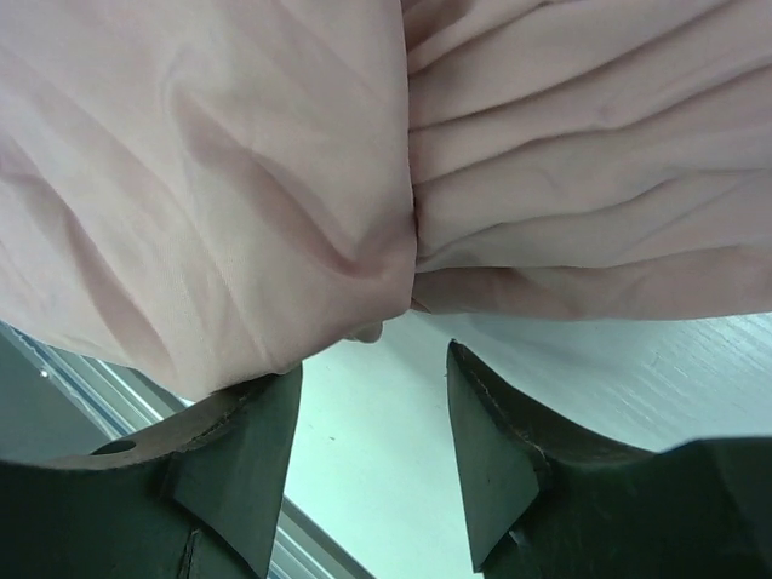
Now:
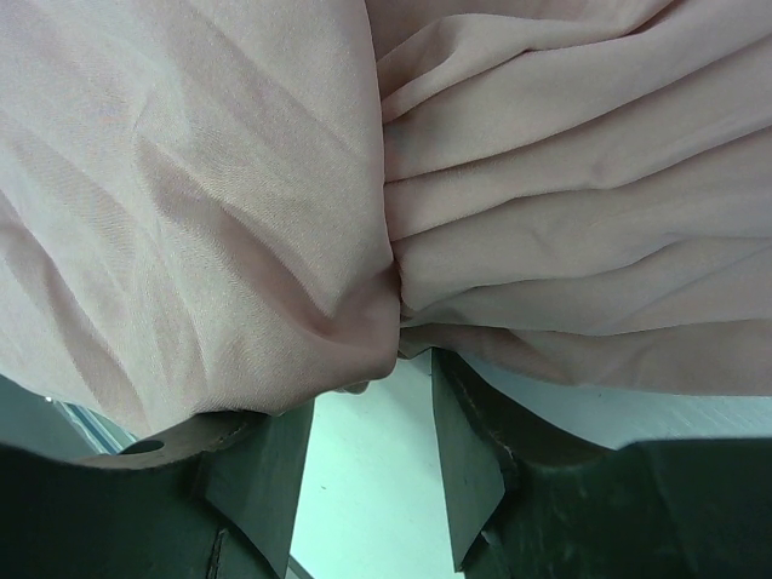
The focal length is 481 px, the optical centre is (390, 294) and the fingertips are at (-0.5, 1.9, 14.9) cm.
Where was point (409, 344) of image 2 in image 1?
[423, 290]
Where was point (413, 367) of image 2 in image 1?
[422, 319]
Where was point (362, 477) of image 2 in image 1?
[371, 427]
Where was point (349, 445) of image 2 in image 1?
[358, 396]
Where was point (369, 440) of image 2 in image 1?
[377, 391]
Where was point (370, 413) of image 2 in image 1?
[377, 368]
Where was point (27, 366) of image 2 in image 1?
[49, 312]
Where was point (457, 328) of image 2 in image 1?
[469, 272]
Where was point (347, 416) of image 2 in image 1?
[357, 367]
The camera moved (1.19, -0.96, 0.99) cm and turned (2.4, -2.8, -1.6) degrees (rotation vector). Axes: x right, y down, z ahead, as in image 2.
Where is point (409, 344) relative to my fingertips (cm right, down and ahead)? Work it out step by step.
Same point in image 1: (423, 290)
Lens distortion: small
Without the rotation = (423, 290) rotated by (-2.4, 2.8, 1.6) degrees = (447, 311)
Disparity in x = 447 − 409 = 38 px
Pixels from centre = 447 − 390 = 57 px
Depth = (focal length × move right − pixels from centre × move ahead) ÷ disparity = (481 × 1.19 − 57 × 0.99) ÷ 38 = (572.39 − 56.43) ÷ 38 = 515.96 ÷ 38 = 13.6 cm
Right of the camera = (x − centre x) × depth ÷ focal length = (409 − 390) × 13.6 ÷ 481 = 0.5 cm
Down from the camera = (y − centre y) × depth ÷ focal length = (344 − 294) × 13.6 ÷ 481 = 1.4 cm
From the fingertips = (right, down, depth) − fingertips = (0.5, 1.4, 13.6) − (-0.5, 1.9, 14.9) = (1.0, -0.5, -1.3) cm
Between the fingers? maybe
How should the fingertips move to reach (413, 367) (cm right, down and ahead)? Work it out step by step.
Same point in image 1: (422, 319)
Lens distortion: small
Without the rotation = (422, 319) rotated by (-2.4, 2.8, 1.6) degrees = (445, 341)
Disparity in x = 445 − 413 = 32 px
Pixels from centre = 445 − 390 = 55 px
Depth = (focal length × move right − pixels from centre × move ahead) ÷ disparity = (481 × 1.19 − 55 × 0.99) ÷ 32 = (572.39 − 54.45) ÷ 32 = 517.94 ÷ 32 = 16.2 cm
Right of the camera = (x − centre x) × depth ÷ focal length = (413 − 390) × 16.2 ÷ 481 = 0.8 cm
Down from the camera = (y − centre y) × depth ÷ focal length = (367 − 294) × 16.2 ÷ 481 = 2.5 cm
From the fingertips = (right, down, depth) − fingertips = (0.8, 2.5, 16.2) − (-0.5, 1.9, 14.9) = (1.3, 0.6, 1.3) cm
Between the fingers? maybe
